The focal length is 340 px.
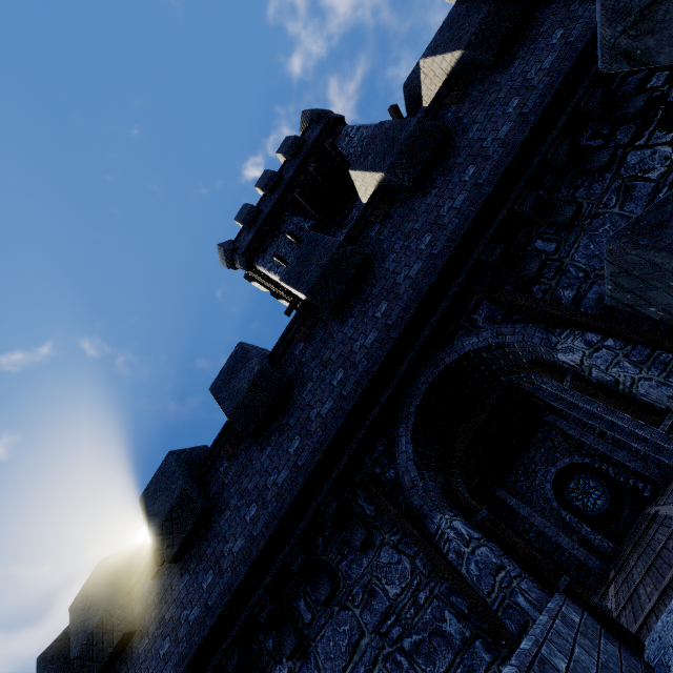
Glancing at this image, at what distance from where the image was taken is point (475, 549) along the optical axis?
4.30 m

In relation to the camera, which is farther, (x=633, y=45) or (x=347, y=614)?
(x=347, y=614)

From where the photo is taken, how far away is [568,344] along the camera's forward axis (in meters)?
4.52

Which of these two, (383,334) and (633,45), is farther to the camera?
(383,334)

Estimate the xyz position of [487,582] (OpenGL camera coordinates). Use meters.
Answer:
(1.82, -2.96, -4.06)

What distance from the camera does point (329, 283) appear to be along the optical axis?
6.80m

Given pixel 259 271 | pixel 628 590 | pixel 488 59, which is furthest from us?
pixel 259 271

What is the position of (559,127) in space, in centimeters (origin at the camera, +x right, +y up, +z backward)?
(369, 345, -555)

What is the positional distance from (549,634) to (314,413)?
4184mm

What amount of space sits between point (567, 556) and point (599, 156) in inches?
780

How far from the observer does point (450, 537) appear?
446 centimetres

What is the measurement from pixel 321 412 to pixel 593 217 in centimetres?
538

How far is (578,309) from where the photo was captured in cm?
475

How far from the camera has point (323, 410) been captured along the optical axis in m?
6.18

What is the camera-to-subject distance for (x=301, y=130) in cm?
2228

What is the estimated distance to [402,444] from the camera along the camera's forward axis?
215 inches

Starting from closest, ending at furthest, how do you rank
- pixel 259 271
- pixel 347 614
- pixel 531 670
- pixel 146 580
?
1. pixel 531 670
2. pixel 347 614
3. pixel 146 580
4. pixel 259 271

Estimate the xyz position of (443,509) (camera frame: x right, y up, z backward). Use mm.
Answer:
(1565, -2536, -4934)

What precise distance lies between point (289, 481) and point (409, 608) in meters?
2.59

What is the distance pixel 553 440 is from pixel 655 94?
18557 mm

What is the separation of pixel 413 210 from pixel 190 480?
7300 millimetres

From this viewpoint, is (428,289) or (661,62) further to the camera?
(428,289)

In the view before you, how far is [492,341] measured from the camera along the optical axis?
522cm
